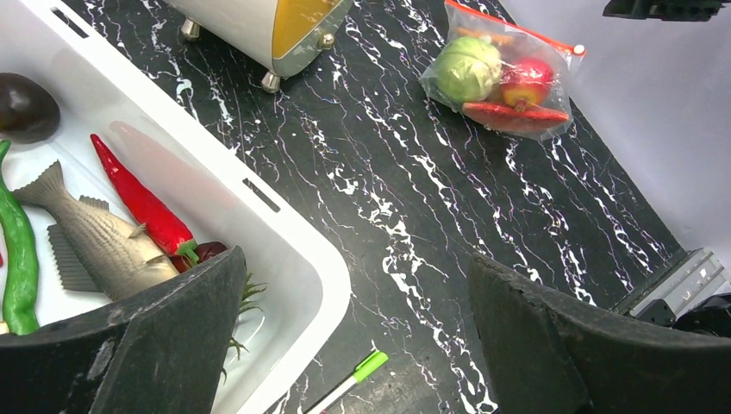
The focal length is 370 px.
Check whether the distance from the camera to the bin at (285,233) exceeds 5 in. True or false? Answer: true
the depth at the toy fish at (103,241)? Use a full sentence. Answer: The range from the camera to the toy fish at (103,241) is 33.8 cm.
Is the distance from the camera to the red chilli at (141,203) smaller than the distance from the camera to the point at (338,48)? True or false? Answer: true
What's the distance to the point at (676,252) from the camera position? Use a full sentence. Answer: The z-distance from the camera to the point at (676,252) is 64.5 cm.
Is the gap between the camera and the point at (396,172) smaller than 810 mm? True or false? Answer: true
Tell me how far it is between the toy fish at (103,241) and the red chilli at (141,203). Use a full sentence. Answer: Measured point to point, the toy fish at (103,241) and the red chilli at (141,203) are 5.0 cm apart.
